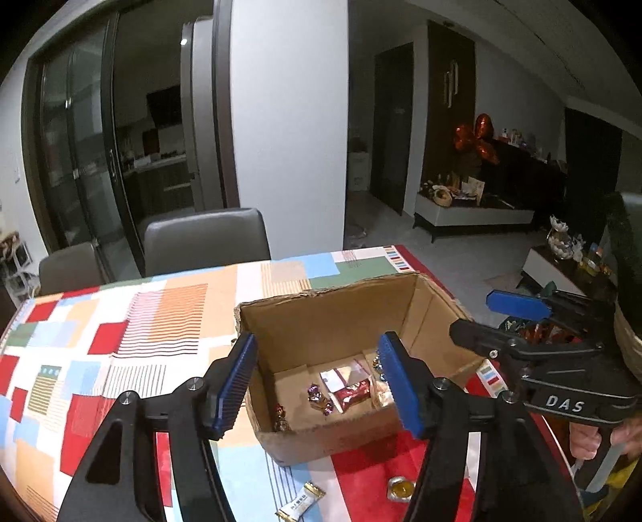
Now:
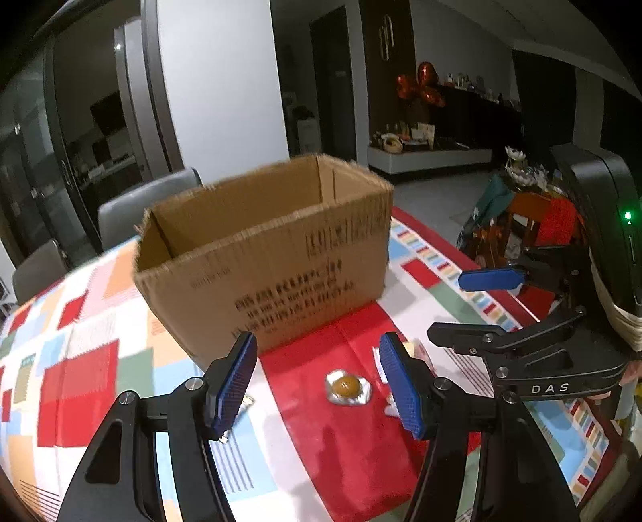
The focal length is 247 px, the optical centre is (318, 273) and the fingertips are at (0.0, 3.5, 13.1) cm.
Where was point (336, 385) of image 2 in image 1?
[395, 487]
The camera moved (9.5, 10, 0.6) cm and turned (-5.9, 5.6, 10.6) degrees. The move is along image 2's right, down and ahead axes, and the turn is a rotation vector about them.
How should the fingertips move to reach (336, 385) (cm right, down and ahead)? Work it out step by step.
Same point in image 1: (395, 487)
Lens distortion: too large to triangulate
Depth by eye ≈ 21.8 cm
Right of the camera ≈ 1.7 cm
Down from the camera ≈ 10.7 cm
Offset = (right, down, depth) − fingertips = (1.7, 10.7, 21.8) − (0.0, 3.5, 13.1) = (1.7, 7.2, 8.7) cm
Would closing now pinch that exact spot? no
